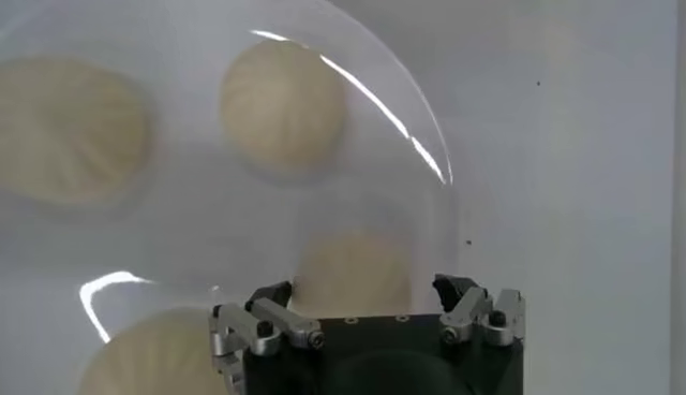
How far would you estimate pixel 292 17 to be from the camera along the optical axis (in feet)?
0.78

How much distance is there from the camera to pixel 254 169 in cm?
23.7

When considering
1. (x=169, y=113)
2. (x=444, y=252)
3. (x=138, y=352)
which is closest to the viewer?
(x=138, y=352)

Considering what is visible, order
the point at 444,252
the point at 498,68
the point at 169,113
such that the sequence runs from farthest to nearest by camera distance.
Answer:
the point at 498,68 > the point at 444,252 > the point at 169,113

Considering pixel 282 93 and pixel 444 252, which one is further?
pixel 444 252

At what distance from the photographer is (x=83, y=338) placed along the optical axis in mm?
208

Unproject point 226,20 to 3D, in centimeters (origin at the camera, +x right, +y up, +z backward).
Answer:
(-7.8, 11.9, -22.8)

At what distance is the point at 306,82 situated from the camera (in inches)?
9.25

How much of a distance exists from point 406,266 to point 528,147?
0.15 m

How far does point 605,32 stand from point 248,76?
33.1cm

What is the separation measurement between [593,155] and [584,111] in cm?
4.0

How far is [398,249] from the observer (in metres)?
0.26

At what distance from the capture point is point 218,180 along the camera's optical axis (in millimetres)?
232

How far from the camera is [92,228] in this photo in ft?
0.70

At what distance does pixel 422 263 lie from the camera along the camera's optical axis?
0.857 ft

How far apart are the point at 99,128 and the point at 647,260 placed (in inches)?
17.45

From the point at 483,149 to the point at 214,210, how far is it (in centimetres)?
21.1

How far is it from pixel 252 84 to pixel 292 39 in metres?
0.04

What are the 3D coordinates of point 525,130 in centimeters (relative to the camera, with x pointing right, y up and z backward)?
(15.2, 6.3, -29.7)

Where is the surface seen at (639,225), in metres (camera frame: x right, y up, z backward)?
(0.268, -0.020, -0.320)

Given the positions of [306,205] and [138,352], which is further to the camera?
[306,205]

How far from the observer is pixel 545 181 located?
11.74 inches

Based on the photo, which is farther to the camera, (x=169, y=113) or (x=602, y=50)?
(x=602, y=50)
